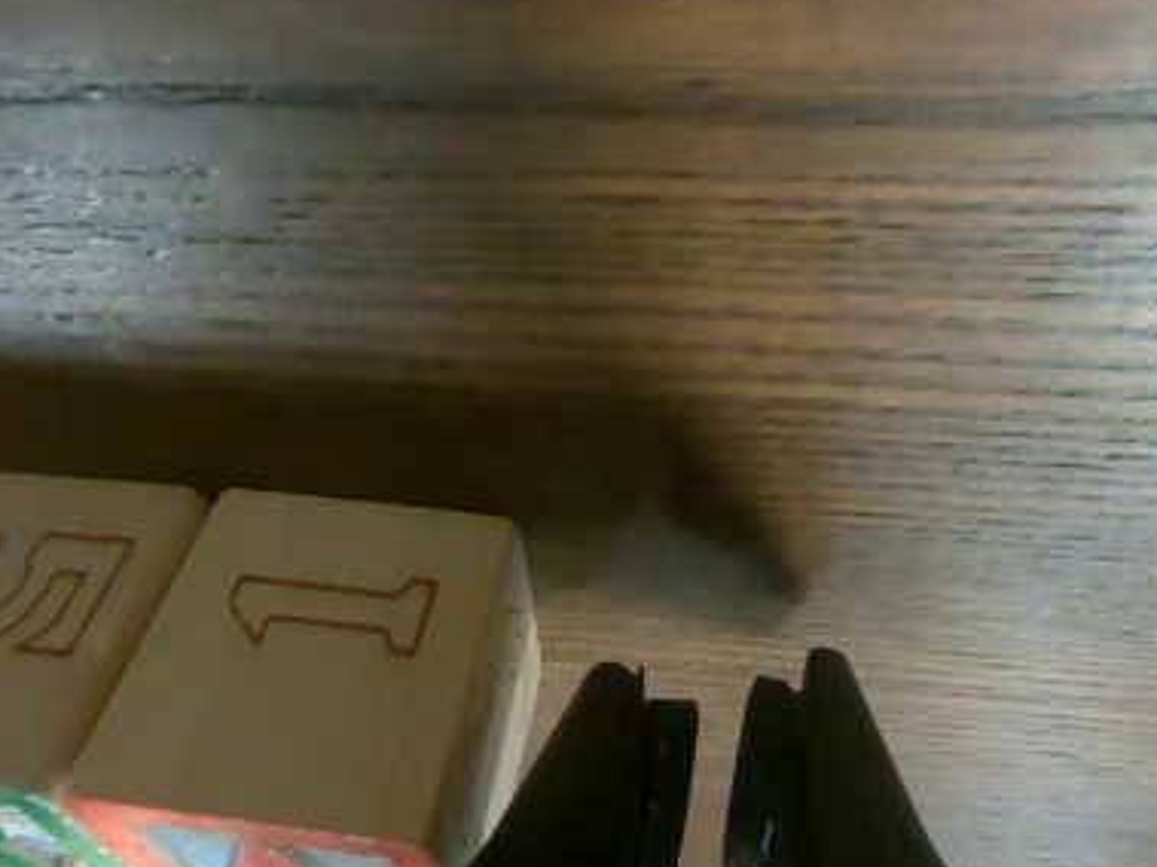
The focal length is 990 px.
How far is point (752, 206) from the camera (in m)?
0.066
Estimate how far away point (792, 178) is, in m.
0.064
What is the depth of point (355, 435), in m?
0.088
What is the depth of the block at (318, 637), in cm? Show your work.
Real span ≈ 2.8 cm
Opposite edges: (290, 826), (339, 503)
Span in the image = √((339 - 290)² + (826 - 503)²) = 327 px
Distance from the camera = focal length · real span / span in the image = 990 · 2.8 / 327 = 8.5 cm
